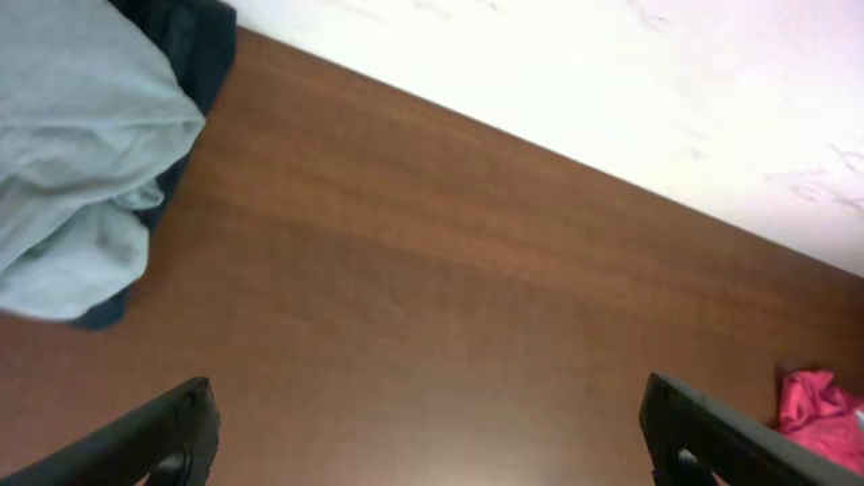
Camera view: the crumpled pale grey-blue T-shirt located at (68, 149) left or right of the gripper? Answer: left
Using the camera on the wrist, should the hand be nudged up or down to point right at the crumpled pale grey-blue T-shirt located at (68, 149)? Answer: up
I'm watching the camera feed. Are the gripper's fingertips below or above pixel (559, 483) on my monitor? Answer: above
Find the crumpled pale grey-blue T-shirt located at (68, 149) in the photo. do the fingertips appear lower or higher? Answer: lower
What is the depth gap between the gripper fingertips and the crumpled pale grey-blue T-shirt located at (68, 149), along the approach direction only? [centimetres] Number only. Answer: 17.6
